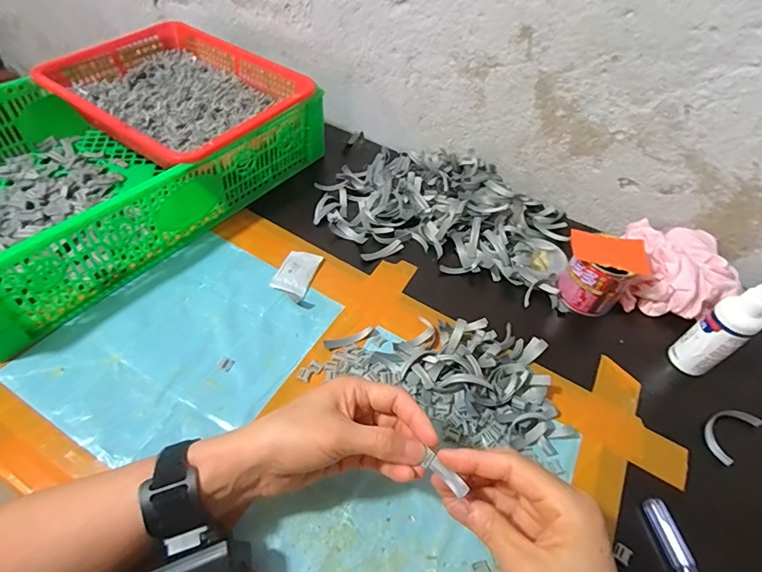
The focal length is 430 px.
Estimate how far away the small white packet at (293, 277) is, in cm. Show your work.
Edges: (321, 256), (292, 300)
Actual size ≈ 6.1 cm
Size in the image = √((321 - 292)² + (300 - 256)²) = 53 px
Depth = focal length · actual size / size in the image = 430 · 6.1 / 53 = 49.5 cm
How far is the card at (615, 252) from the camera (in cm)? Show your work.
Edges: (570, 246), (649, 259)
Actual size ≈ 8.6 cm
Size in the image = √((649 - 570)² + (259 - 246)²) = 80 px
Depth = focal length · actual size / size in the image = 430 · 8.6 / 80 = 46.2 cm
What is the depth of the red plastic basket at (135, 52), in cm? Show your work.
Edges: (30, 73), (315, 88)
Actual size ≈ 38.7 cm
Size in the image = √((315 - 30)² + (88 - 73)²) = 285 px
Depth = focal length · actual size / size in the image = 430 · 38.7 / 285 = 58.4 cm
